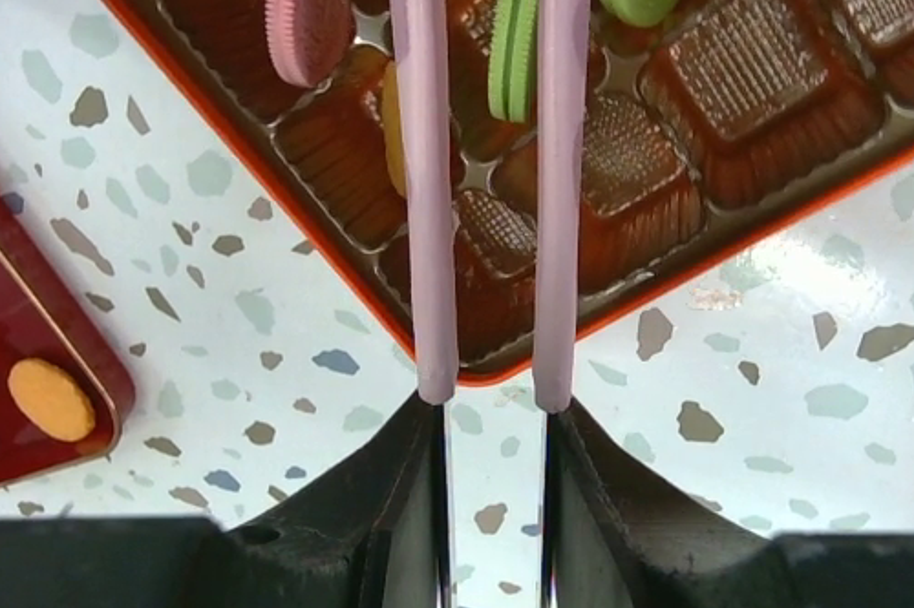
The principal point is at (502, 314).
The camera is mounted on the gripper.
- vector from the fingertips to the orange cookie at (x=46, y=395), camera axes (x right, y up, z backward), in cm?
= (-20.6, -1.9, -17.4)
